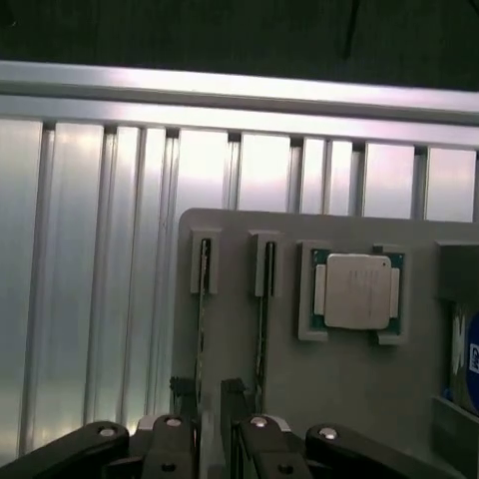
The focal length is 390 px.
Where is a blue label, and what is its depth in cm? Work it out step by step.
Position in the image: (476, 336)
Edge pixels: (473, 405), (476, 314)
Span in pixels = √((476 − 473)² + (405 − 314)²) = 91 px
Real span ≈ 5.0 cm
Distance from the camera = focal length × real span ÷ span in pixels = 390 × 5.0 ÷ 91 = 21.4 cm
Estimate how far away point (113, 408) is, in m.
0.25
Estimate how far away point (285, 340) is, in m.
0.24
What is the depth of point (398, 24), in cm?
110.3
